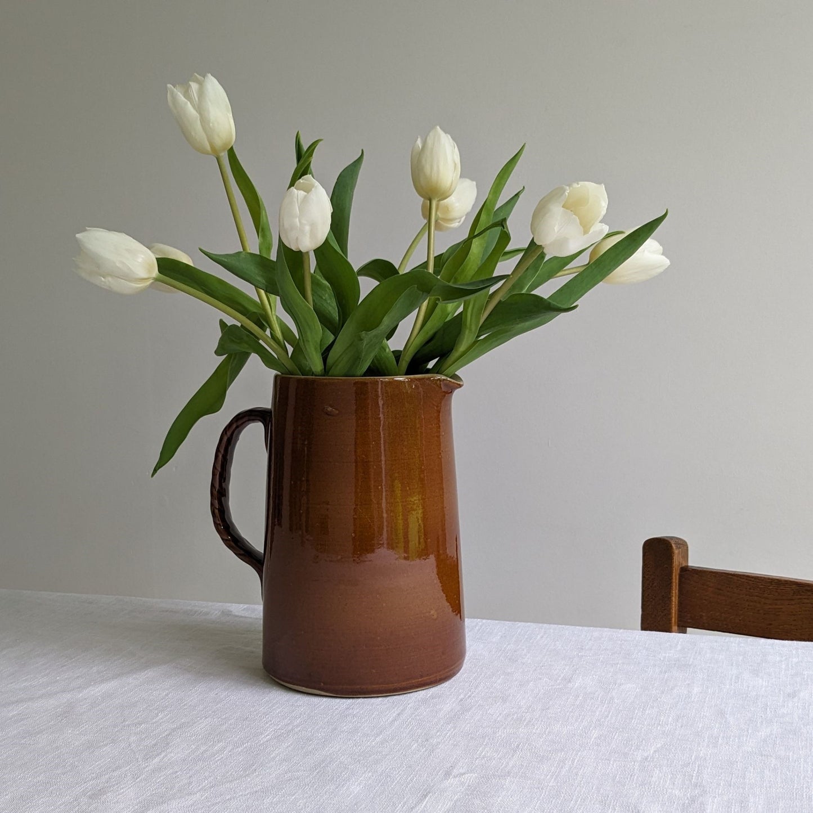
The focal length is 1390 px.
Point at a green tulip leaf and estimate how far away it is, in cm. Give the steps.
Location: (560, 294)
Opposite edges: (445, 374), (668, 213)
Size in the image = √((668 - 445)² + (374 - 213)²) = 275 px
Real size ≈ 20.4 cm
Distance = focal length × real size / size in the image = 1390 × 20.4 / 275 = 103.1 cm
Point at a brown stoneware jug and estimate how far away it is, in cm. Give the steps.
Location: (355, 533)
Opposite edges: (343, 380), (367, 694)
Size in the image = √((367 - 343)² + (694 - 380)²) = 315 px
Real size ≈ 23.0 cm
Distance = focal length × real size / size in the image = 1390 × 23.0 / 315 = 101.5 cm
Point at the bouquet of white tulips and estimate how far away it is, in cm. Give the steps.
Location: (401, 290)
Opposite edges: (80, 269), (665, 261)
Size in the image = √((665 - 80)² + (269 - 261)²) = 585 px
Real size ≈ 42.9 cm
Distance = focal length × real size / size in the image = 1390 × 42.9 / 585 = 101.9 cm
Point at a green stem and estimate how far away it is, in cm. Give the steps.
Location: (247, 248)
Opposite edges: (218, 155), (283, 345)
Size in the image = √((283 - 218)² + (345 - 155)²) = 201 px
Real size ≈ 15.0 cm
Distance = focal length × real size / size in the image = 1390 × 15.0 / 201 = 103.7 cm
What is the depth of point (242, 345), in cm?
105.1
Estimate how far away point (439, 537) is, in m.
1.037
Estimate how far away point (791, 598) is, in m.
1.230
